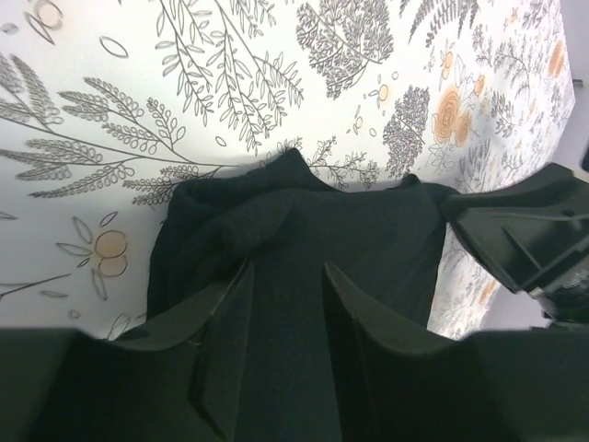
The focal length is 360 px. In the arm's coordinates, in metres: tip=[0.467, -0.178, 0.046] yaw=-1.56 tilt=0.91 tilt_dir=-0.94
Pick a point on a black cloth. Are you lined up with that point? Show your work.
Black cloth: at (274, 215)
Where the gripper would land if lowered straight down: (259, 255)
Gap right in the picture ≈ 0.005 m
Gap up in the picture ≈ 0.018 m
Picture right, in the arm's axes = (cos(yaw), sin(yaw)) = (cos(-1.56), sin(-1.56)) = (0.011, -1.000)
Picture up, in the arm's axes = (-sin(yaw), cos(yaw)) = (1.000, 0.011)
Move = gap right × picture right + gap up × picture up = 0.005 × (0.011, -1.000) + 0.018 × (1.000, 0.011) = (0.018, -0.005) m
Target = tip + move = (0.467, -0.178) + (0.018, -0.005) = (0.485, -0.183) m
Length of the move = √(0.018² + (-0.005)²) = 0.019 m
Lined up (within 0.02 m)? 0.019 < 0.02, so yes
